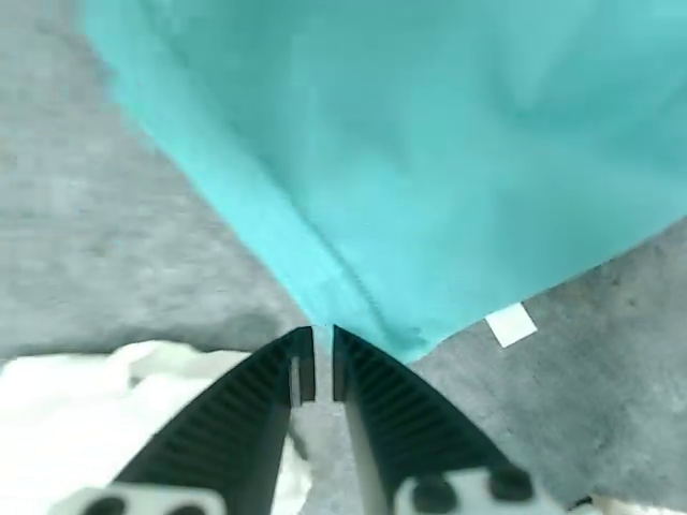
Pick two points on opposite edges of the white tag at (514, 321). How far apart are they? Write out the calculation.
True span ≈ 1.6 cm
Endpoints: (493, 333), (528, 314)
Apparent span = √((528 − 493)² + (333 − 314)²) = 40 px
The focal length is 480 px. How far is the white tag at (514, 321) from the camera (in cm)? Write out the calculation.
Distance = focal length × true span / apparent span = 480 × 1.6 / 40 = 19.2 cm
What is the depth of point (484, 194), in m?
0.17
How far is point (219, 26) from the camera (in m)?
0.14
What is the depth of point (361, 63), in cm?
14.6
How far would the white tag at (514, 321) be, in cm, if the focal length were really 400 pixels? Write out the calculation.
Distance = focal length × true span / apparent span = 400 × 1.6 / 40 = 16.0 cm
